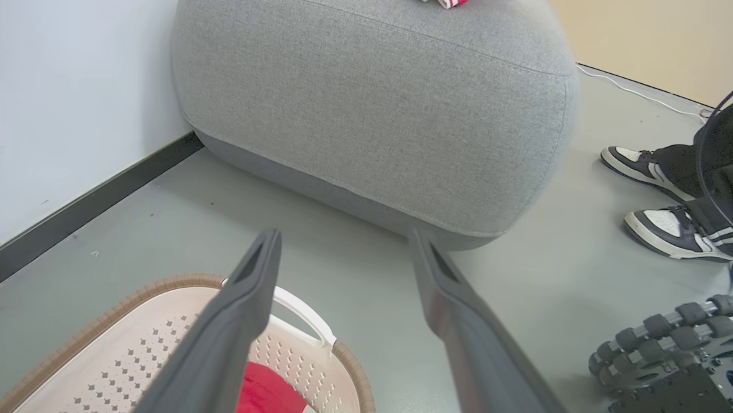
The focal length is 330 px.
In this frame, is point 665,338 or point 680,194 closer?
point 665,338

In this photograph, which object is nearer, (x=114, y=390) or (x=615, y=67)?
(x=114, y=390)

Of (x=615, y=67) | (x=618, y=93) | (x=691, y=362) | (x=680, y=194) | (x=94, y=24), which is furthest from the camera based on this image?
(x=615, y=67)

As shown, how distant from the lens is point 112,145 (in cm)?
47.3

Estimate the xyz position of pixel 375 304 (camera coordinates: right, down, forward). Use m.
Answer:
(0.012, 0.143, 0.480)

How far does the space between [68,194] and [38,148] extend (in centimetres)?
8.7

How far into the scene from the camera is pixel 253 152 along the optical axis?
0.509 meters

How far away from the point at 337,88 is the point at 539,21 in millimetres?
261

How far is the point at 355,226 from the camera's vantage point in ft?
1.914

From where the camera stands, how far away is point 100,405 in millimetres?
259

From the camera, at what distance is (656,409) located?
0.335m

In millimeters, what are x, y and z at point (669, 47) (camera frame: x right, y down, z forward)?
(1624, -850, 1702)

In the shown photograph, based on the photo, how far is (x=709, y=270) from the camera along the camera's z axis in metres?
0.697

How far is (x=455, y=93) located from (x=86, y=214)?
560mm

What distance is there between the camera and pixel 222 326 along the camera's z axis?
68 millimetres

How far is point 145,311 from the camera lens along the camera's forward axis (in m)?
0.268

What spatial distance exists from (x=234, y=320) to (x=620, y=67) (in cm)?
244.3

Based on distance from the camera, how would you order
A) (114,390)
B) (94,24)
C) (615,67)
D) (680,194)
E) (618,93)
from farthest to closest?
(615,67) → (618,93) → (680,194) → (94,24) → (114,390)

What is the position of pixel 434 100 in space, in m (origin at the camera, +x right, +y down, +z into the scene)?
(0.074, -0.115, 0.356)

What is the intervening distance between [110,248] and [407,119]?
465 mm

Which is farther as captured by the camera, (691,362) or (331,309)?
(331,309)

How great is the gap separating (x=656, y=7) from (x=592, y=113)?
93.7cm

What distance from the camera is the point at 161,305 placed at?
27.6 centimetres
